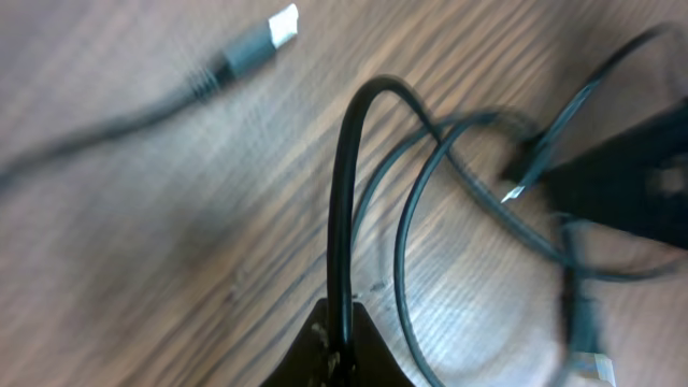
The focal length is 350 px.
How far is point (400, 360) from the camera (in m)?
0.155
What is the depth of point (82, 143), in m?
0.127
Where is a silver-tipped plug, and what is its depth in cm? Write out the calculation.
Position in the image: (283, 22)
Edges: (271, 34), (298, 17)
Span in the image = √((298 − 271)² + (34 − 17)²) = 32 px
Actual span ≈ 1.4 cm
Depth = focal length × actual span / span in the image = 350 × 1.4 / 32 = 15.3 cm
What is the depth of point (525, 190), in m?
0.171
